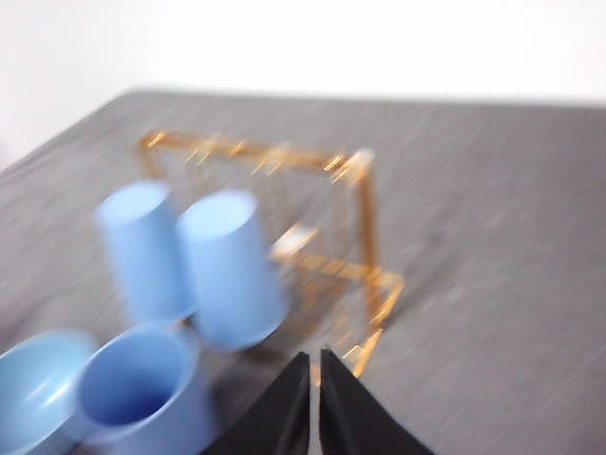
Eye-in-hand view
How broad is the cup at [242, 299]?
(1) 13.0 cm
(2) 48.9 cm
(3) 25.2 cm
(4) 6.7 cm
4
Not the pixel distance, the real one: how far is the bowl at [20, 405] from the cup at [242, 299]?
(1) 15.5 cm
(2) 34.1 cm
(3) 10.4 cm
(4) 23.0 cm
4
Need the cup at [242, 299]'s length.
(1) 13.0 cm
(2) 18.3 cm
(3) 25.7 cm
1
